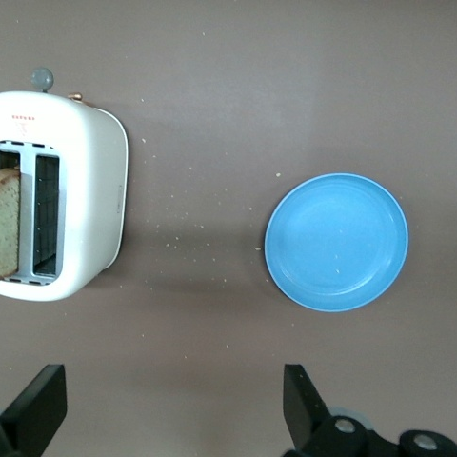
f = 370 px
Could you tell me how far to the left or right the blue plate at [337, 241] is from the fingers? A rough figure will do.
Right: 208 mm.
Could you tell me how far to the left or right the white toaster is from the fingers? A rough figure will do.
Left: 111 mm.
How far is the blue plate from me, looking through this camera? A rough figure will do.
530 mm.
